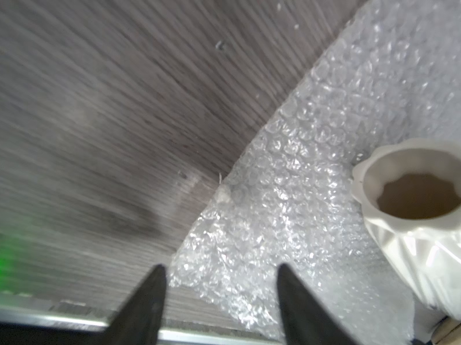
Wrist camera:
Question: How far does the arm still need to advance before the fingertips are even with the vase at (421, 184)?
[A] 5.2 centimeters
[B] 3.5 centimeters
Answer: B

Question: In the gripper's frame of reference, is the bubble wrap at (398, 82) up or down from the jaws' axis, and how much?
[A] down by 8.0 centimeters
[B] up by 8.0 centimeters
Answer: B

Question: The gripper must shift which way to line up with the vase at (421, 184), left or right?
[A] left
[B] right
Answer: B

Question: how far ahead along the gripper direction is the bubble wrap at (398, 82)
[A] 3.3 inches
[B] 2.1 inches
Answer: B

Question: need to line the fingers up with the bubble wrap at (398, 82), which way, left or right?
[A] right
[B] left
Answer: A

